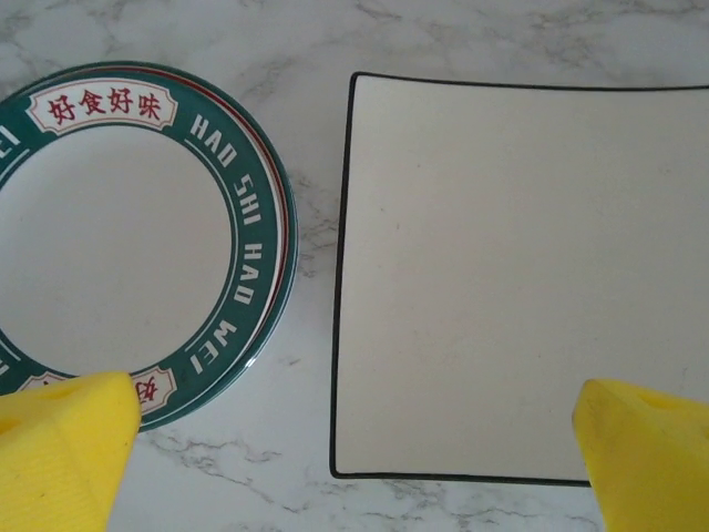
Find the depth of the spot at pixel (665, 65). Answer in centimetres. Approximately 26.3cm
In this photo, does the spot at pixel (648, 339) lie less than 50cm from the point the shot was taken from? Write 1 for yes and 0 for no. 1
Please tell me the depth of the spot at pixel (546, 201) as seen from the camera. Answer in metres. Approximately 0.253m
